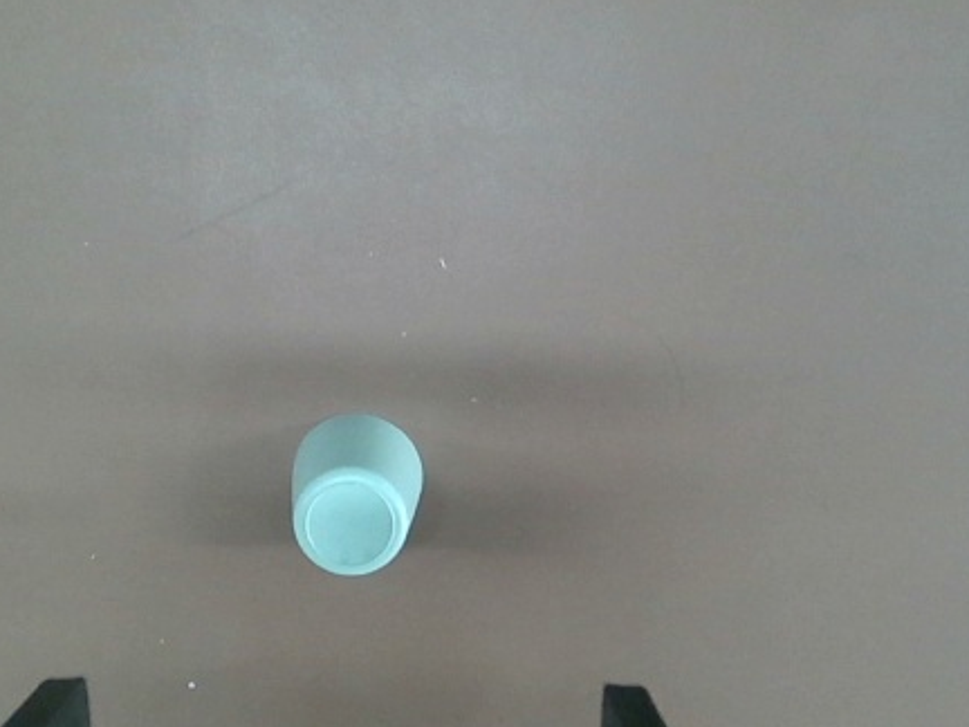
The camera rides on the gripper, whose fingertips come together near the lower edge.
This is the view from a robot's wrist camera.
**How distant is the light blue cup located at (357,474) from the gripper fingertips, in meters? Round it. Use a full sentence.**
From the fingertips, the distance to the light blue cup located at (357,474) comes to 0.26 m.

